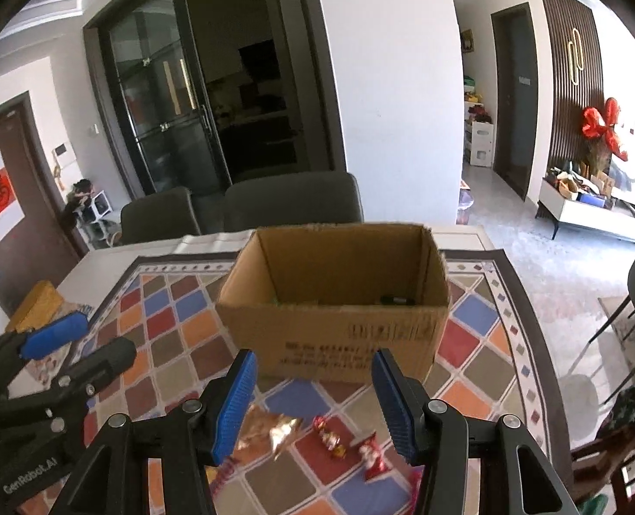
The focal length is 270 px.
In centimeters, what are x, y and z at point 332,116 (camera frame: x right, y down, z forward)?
(7.0, -66.2, 113.2)

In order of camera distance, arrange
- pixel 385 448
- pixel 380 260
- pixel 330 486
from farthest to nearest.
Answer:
1. pixel 380 260
2. pixel 385 448
3. pixel 330 486

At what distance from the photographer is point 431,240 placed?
11.65 inches

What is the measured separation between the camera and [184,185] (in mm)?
1652

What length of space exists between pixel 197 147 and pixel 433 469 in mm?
1774

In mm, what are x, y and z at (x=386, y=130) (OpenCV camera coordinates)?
(323, -604, 1138)

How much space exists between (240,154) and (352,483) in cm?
353.6

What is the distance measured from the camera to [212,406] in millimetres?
69

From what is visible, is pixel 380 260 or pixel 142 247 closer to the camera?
pixel 380 260

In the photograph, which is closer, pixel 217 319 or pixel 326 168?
pixel 217 319

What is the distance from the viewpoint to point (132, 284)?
587 mm

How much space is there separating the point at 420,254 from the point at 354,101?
1025mm

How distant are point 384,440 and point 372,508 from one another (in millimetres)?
87

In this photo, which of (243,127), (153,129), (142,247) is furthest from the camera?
(243,127)

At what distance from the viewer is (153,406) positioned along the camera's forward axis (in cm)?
31.1

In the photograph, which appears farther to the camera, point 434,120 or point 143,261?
point 434,120

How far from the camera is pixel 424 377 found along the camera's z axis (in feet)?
0.93

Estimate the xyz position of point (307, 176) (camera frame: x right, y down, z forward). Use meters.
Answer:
(-0.025, -0.206, 0.659)

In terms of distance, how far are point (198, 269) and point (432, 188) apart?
1177mm

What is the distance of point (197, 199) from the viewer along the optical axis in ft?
5.63

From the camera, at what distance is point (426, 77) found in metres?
0.93

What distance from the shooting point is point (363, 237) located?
345mm

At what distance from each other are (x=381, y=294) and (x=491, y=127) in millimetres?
3328
